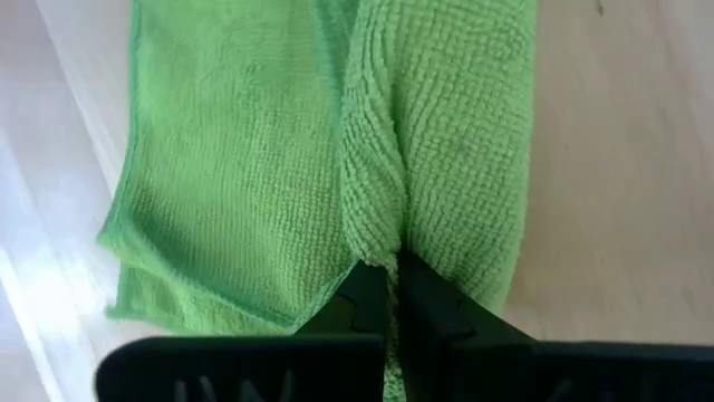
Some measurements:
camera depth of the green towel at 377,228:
96 millimetres
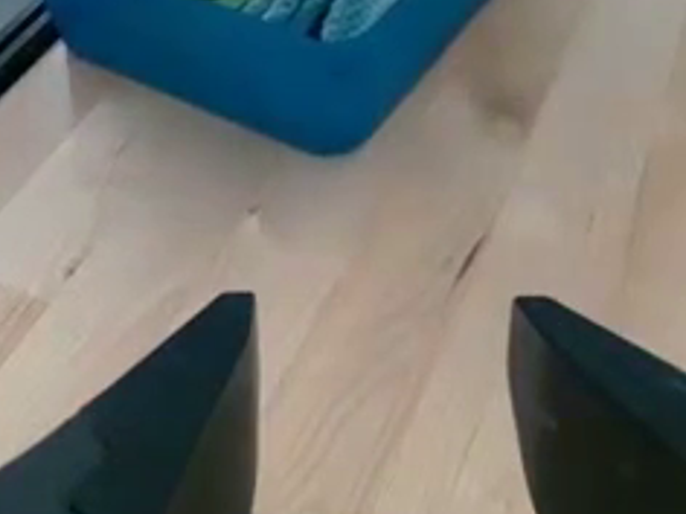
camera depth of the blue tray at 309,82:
368 millimetres
